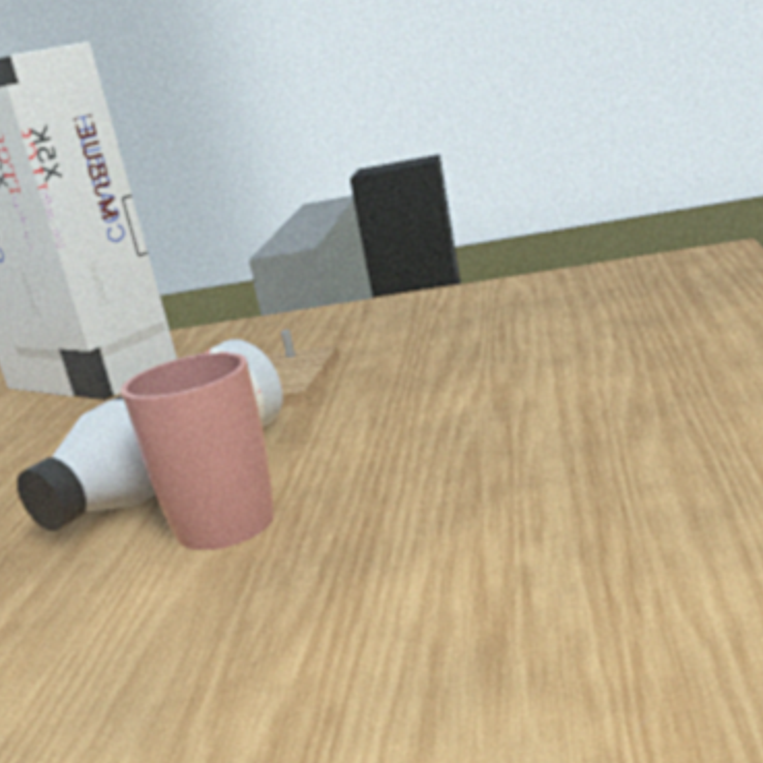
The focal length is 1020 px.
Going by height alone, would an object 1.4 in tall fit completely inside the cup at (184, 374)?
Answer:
yes
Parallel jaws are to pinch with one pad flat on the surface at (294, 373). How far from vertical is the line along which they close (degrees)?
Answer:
0 deg
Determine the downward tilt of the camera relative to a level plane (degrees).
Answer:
19 deg
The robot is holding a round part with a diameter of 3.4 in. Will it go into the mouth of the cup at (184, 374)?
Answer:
no
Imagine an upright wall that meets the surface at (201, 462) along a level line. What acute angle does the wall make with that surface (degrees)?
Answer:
3 deg
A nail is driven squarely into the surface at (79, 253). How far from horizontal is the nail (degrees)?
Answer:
0 deg
